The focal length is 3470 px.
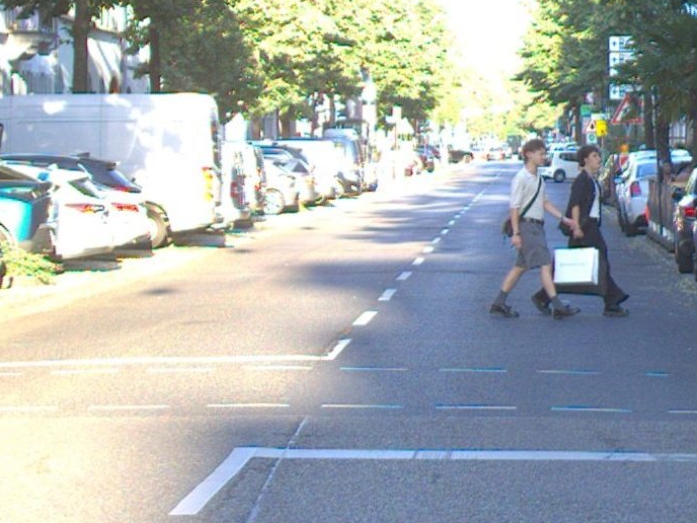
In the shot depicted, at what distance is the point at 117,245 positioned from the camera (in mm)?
47520

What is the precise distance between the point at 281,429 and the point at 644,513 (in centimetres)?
476

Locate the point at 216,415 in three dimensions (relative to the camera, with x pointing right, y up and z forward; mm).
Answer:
(-765, -884, 20271)

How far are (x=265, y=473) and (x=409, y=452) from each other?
1454 mm

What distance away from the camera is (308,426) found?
19.5 meters

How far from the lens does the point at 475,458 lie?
17509mm

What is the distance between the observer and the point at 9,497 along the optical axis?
1556cm

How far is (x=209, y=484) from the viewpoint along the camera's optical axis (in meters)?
16.1

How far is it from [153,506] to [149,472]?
1.72 metres

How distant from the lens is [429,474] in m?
16.7

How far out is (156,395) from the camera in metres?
22.5

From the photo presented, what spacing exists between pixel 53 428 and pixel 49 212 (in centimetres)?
2539

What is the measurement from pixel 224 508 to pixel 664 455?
145 inches

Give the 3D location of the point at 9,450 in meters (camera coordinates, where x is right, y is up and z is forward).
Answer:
(-1.75, -0.96, 18.02)

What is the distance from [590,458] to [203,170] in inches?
1627

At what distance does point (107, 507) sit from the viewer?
15013 mm

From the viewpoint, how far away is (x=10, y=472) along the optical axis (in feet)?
55.5

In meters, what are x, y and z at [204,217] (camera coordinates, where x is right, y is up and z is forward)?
(-2.43, 0.73, 58.71)
